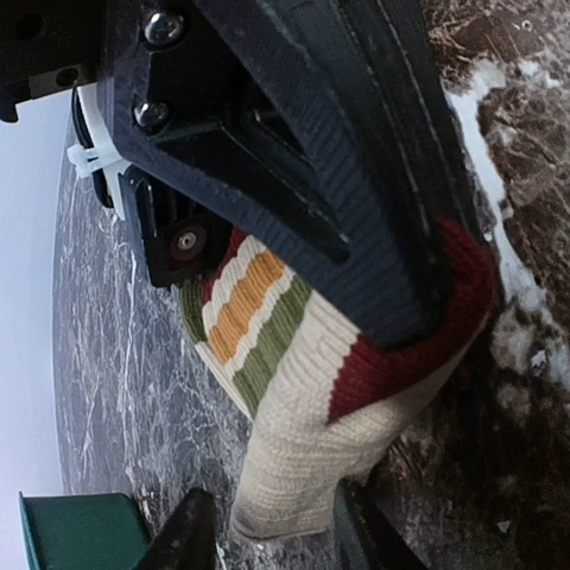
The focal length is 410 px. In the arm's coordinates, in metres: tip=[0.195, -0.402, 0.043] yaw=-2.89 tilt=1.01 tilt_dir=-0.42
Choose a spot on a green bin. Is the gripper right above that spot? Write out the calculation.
Green bin: at (81, 531)
Spot straight below the gripper: (275, 502)
Offset right in the image ≈ -0.185 m
Offset up in the image ≈ -0.087 m
Image right, in the arm's axes = (cos(yaw), sin(yaw)) = (cos(-2.89), sin(-2.89)) = (-0.969, -0.249)
Image up, in the arm's axes = (-sin(yaw), cos(yaw)) = (0.249, -0.969)
Move = offset right × image right + offset up × image up = -0.185 × (-0.969, -0.249) + (-0.087) × (0.249, -0.969) = (0.158, 0.130) m
New position = tip + move = (0.195, -0.402) + (0.158, 0.130) = (0.353, -0.272) m
Distance to move = √(0.158² + 0.130²) = 0.205 m
Lined up (within 0.02 m)? 0.205 ≥ 0.02, so no
